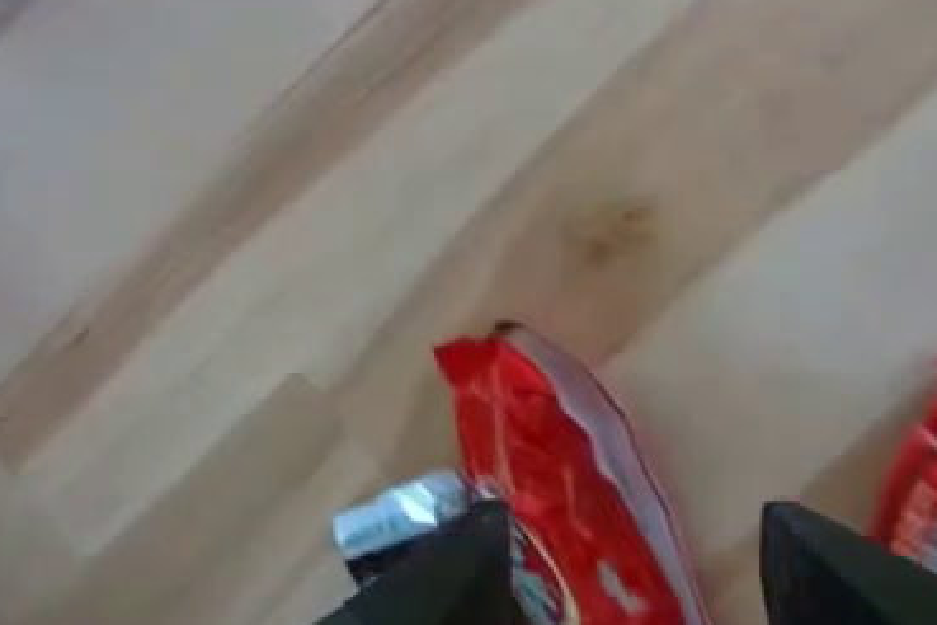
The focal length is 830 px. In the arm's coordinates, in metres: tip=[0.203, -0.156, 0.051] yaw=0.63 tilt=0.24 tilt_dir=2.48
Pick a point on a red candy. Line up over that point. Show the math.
Red candy: at (595, 562)
Going straight down, the gripper lands at: (635, 467)
Gap right in the picture ≈ -0.007 m
Gap up in the picture ≈ -0.017 m
Picture right, in the arm's axes = (cos(yaw), sin(yaw)) = (cos(0.63), sin(0.63)) = (0.808, 0.589)
Picture up, in the arm's axes = (-sin(yaw), cos(yaw)) = (-0.589, 0.808)
Move = gap right × picture right + gap up × picture up = -0.007 × (0.808, 0.589) + (-0.017) × (-0.589, 0.808) = (0.004, -0.018) m
Target = tip + move = (0.203, -0.156) + (0.004, -0.018) = (0.207, -0.174) m
Distance to move = √(0.004² + (-0.018)²) = 0.018 m
Already lined up (within 0.02 m)? 0.018 < 0.02, so yes
